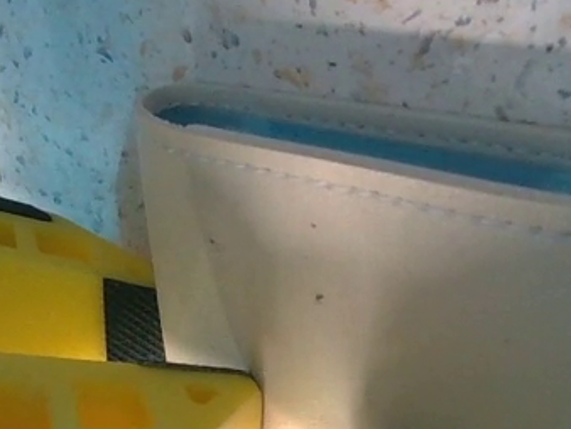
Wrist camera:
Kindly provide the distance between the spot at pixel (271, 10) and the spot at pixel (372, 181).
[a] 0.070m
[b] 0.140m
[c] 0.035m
c

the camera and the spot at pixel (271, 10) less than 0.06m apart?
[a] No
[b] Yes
a

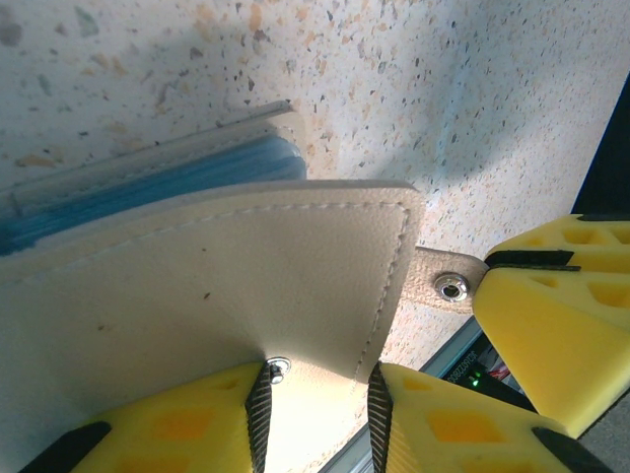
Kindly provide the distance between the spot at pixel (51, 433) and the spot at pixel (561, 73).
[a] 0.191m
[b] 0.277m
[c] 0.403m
b

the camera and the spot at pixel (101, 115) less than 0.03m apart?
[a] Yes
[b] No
b

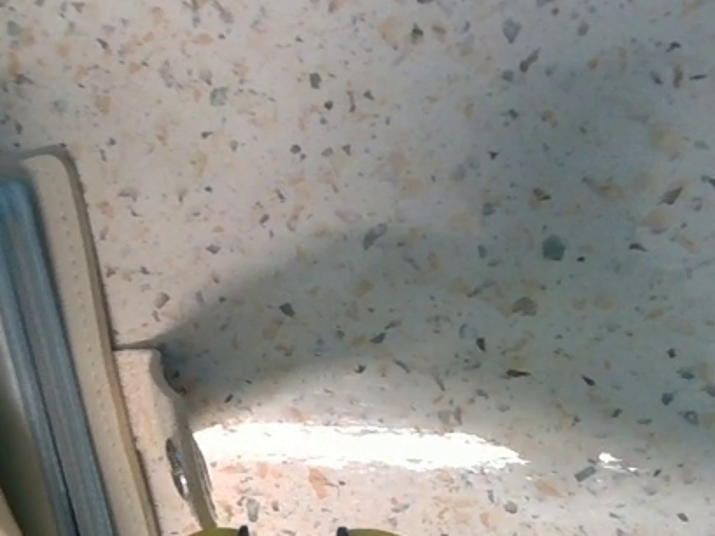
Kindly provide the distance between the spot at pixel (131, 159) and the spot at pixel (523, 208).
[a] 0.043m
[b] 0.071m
b

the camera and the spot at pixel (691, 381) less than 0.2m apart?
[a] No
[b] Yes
b

